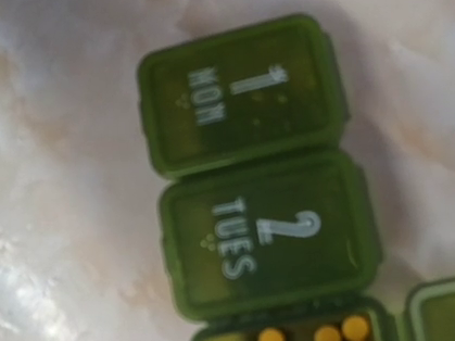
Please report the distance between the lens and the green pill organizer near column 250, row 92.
~110 millimeters
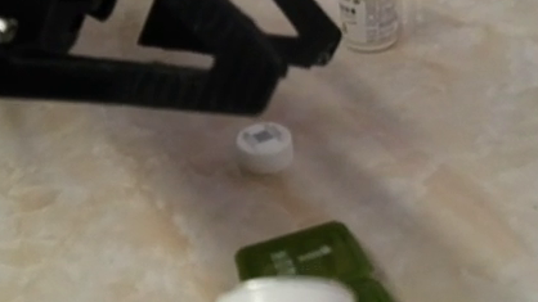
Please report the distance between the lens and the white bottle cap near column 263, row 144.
~293 millimeters
